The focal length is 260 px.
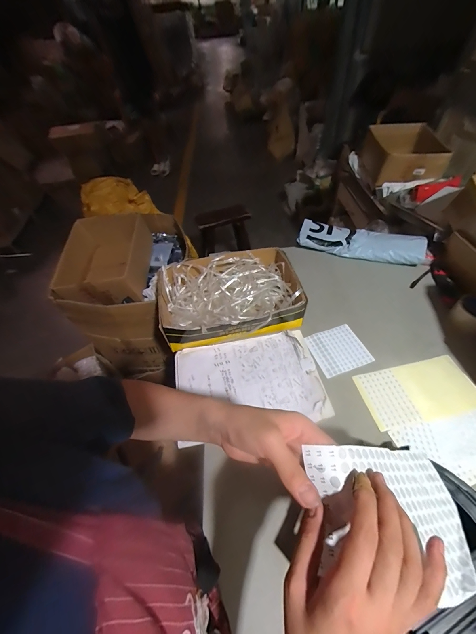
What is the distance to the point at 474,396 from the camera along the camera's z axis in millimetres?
551

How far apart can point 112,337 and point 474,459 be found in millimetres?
971

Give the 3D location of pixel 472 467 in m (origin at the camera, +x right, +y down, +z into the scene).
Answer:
(0.427, 0.274, 0.475)

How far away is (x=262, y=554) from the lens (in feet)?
1.362

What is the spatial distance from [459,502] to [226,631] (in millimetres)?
366

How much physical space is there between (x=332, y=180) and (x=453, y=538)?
7.920 feet

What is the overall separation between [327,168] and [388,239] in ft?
6.263

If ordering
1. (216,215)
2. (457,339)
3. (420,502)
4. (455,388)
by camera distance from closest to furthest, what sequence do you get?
(420,502) → (455,388) → (457,339) → (216,215)

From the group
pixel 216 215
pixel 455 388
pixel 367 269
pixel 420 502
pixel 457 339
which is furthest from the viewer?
pixel 216 215

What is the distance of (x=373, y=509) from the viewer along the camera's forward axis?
215 mm

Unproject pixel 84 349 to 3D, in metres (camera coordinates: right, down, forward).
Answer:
(-0.731, 0.153, 1.244)

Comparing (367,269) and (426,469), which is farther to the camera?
(367,269)

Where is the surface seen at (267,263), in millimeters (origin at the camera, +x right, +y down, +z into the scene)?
(86, -158, 765)

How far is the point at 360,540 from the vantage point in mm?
202

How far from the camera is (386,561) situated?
20.0 cm

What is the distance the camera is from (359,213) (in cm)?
123.7

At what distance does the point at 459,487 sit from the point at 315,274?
0.574 metres

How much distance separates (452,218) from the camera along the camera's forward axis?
0.735 metres

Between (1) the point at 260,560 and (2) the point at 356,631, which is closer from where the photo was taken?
(2) the point at 356,631

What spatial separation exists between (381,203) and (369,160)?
264 mm

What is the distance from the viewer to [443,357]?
0.612 metres

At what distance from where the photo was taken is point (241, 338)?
0.670 metres

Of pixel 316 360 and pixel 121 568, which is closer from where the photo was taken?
pixel 121 568
